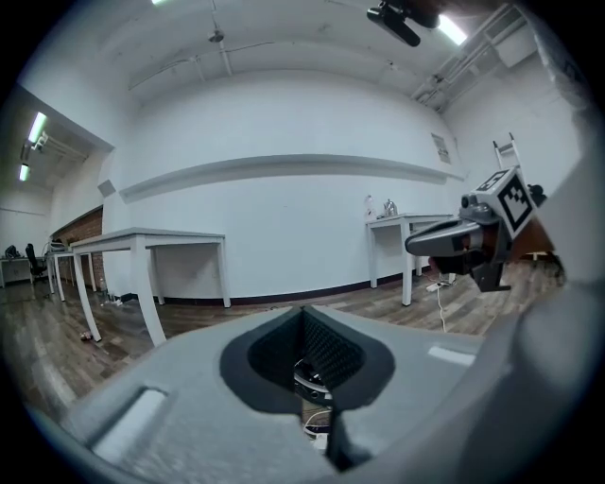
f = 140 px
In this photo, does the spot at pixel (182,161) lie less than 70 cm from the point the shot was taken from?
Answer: No.
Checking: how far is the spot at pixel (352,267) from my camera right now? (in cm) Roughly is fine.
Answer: Approximately 150 cm.
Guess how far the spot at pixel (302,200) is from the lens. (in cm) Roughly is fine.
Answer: Approximately 143 cm.
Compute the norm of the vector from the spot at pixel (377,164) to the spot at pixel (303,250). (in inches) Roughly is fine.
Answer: Approximately 54 in.
